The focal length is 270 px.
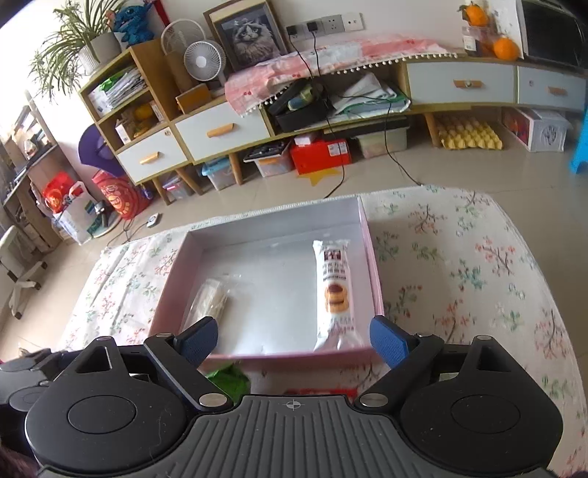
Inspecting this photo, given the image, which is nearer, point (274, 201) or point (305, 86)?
point (305, 86)

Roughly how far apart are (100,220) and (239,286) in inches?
67.36

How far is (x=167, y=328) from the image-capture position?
299 millimetres

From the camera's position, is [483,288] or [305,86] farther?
[305,86]

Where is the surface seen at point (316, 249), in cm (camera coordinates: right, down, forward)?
(2.6, -0.6, 31.5)

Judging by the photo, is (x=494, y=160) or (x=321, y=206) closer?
(x=321, y=206)

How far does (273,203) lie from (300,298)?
76.5 cm

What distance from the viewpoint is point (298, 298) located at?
306 millimetres

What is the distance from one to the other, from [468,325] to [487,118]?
1.319 metres

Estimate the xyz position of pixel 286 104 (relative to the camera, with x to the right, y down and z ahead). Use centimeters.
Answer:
(-3.0, -52.3, 86.0)

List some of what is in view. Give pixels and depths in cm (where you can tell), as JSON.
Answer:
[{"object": "green packet", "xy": [230, 378], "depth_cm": 20.4}, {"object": "box", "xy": [373, 265], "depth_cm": 25.7}, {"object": "clear pastry", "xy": [213, 298]}, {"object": "cookie packet", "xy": [334, 290], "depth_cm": 26.4}]

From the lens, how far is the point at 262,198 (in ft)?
3.518

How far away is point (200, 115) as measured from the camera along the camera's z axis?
3.026ft

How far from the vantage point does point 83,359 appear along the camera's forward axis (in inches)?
2.51

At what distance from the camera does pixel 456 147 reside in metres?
0.915

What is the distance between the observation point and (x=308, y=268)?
12.99 inches

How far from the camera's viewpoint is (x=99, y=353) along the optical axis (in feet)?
0.231

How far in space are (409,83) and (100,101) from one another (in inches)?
50.57
